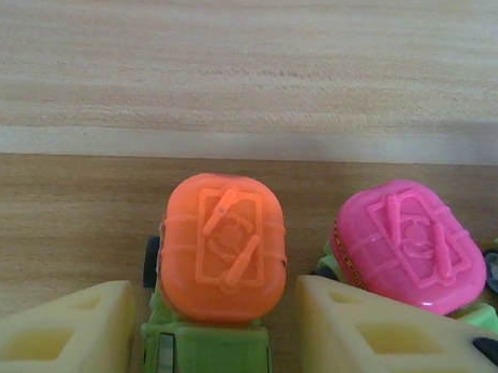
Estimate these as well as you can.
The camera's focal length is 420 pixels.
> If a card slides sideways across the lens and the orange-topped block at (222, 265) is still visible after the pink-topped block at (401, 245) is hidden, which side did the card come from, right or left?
Right
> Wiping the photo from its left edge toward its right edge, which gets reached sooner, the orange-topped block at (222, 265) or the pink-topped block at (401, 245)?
The orange-topped block
